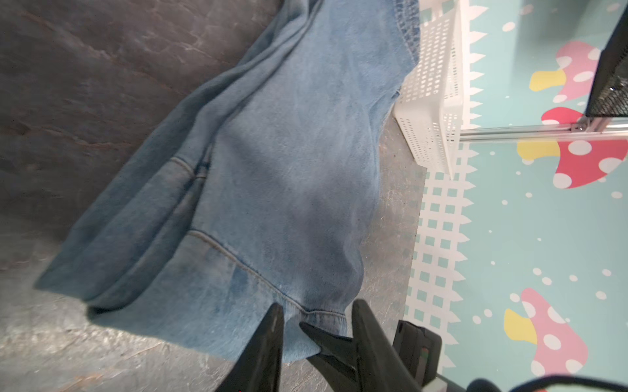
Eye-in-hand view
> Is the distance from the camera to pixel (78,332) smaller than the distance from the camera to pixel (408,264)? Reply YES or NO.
YES
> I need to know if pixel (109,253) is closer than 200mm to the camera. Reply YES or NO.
YES
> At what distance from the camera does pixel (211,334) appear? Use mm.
About 129mm
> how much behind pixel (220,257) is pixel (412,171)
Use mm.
About 536mm
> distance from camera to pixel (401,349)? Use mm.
About 167mm
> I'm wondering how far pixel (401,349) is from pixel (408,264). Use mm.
About 603mm
